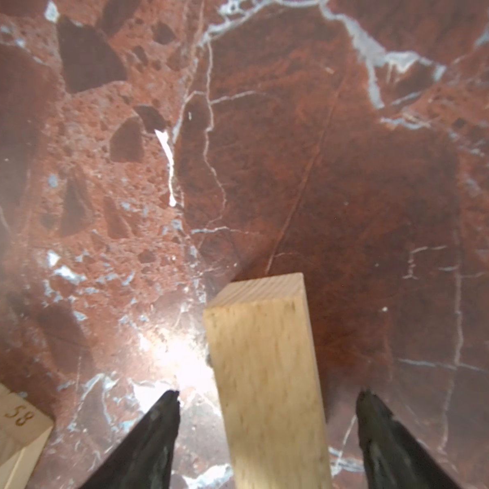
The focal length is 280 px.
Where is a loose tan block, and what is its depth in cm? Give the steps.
Location: (264, 347)
Edges: (219, 395), (319, 379)
Size in the image = √((319 - 219)² + (395 - 379)²) = 101 px
True size ≈ 2.9 cm
Depth = focal length · true size / size in the image = 280 · 2.9 / 101 = 8.0 cm
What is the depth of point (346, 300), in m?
0.102
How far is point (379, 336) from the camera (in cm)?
10.2
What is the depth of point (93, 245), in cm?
11.4
